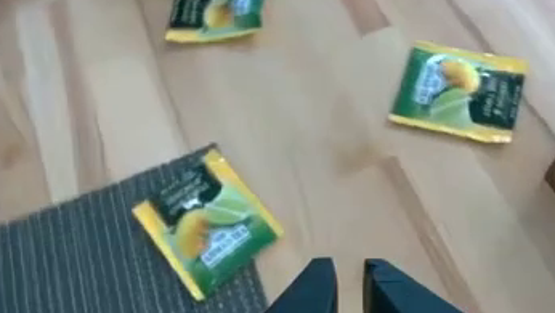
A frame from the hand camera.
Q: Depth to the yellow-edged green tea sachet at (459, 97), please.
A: 33.8 centimetres
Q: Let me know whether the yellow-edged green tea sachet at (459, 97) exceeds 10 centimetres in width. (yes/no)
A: no
